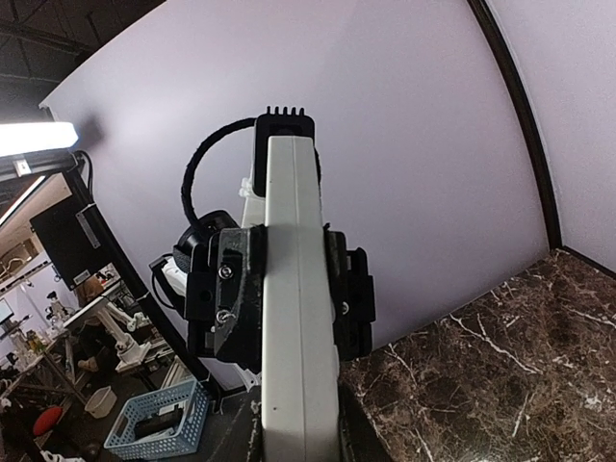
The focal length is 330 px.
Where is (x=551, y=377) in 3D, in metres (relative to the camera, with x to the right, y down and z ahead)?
(0.431, 0.248, 0.409)

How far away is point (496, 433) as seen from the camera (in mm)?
389

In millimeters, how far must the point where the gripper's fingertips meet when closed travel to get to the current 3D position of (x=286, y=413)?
23

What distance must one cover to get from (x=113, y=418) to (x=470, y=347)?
3.042 m

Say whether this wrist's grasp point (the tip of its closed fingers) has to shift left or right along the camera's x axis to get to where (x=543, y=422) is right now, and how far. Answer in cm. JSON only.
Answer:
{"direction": "right", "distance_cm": 37.7}

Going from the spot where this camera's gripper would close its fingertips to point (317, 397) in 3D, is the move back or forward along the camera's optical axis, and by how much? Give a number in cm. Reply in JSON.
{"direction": "back", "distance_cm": 1.8}

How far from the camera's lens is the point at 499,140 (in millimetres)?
650

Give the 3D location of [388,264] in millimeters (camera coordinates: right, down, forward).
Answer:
(201, 73, 725)

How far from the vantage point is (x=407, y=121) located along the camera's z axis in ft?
2.102

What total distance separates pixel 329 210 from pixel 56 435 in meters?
3.283

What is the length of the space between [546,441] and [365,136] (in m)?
0.644

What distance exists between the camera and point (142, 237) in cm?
70.6

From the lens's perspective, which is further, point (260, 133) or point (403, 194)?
point (403, 194)

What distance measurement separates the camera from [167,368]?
120.5 centimetres

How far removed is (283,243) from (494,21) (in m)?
0.791

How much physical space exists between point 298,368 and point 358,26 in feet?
2.278

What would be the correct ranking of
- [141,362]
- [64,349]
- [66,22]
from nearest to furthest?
[141,362] < [66,22] < [64,349]

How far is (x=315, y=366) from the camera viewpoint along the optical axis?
0.080 m

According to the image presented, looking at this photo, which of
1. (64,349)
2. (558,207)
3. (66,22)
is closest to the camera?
(558,207)

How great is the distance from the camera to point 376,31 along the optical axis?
588mm

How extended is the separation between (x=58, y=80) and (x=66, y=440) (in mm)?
3347

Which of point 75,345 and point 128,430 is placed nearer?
point 128,430

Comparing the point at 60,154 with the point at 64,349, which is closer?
the point at 60,154

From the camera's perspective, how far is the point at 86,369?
3079mm

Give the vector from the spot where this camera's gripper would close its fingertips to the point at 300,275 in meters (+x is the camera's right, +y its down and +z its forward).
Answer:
(0.000, -0.039, 0.002)

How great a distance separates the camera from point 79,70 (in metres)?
0.592

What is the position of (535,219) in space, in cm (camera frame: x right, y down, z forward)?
(61.1, -3.1, 70.2)
